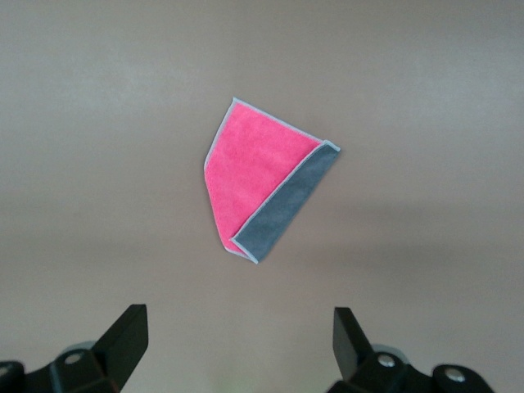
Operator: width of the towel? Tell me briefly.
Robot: It measures about 0.180 metres.
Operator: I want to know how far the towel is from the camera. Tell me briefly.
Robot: 0.540 metres from the camera.
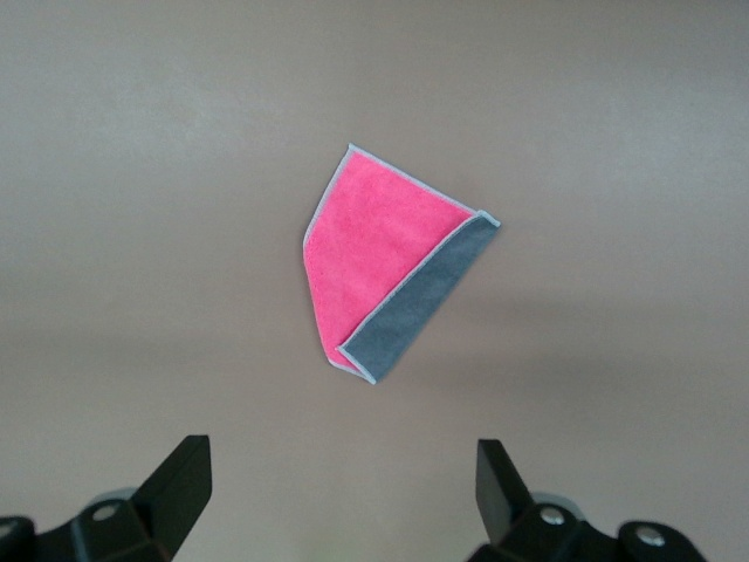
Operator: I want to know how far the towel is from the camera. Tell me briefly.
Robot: 0.536 metres from the camera.
